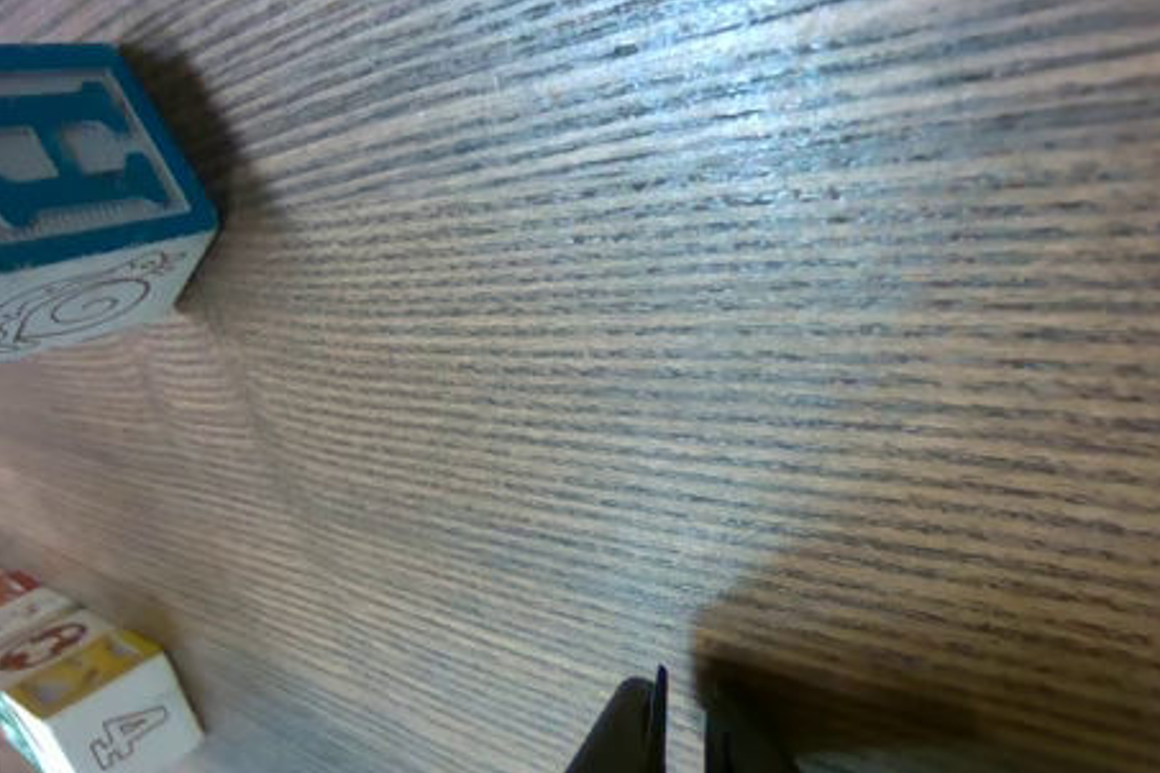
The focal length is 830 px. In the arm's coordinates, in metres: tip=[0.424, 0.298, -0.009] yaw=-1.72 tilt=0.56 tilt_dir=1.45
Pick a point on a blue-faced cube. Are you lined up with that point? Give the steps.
Blue-faced cube: at (44, 211)
Spot straight below the gripper: (706, 693)
Error right in the image ≈ -0.085 m
Error up in the image ≈ 0.051 m
Image right, in the arm's axes = (cos(yaw), sin(yaw)) = (cos(-1.72), sin(-1.72)) = (-0.149, -0.989)
Image up, in the arm's axes = (-sin(yaw), cos(yaw)) = (0.989, -0.149)
Move = error right * image right + error up * image up = -0.085 * (-0.149, -0.989) + 0.051 * (0.989, -0.149) = (0.063, 0.076) m
Target = tip + move = (0.424, 0.298) + (0.063, 0.076) = (0.487, 0.374) m
Length of the move = sqrt(0.063^2 + 0.076^2) = 0.099 m
Lined up (within 0.02 m)? 0.099 >= 0.02, so no
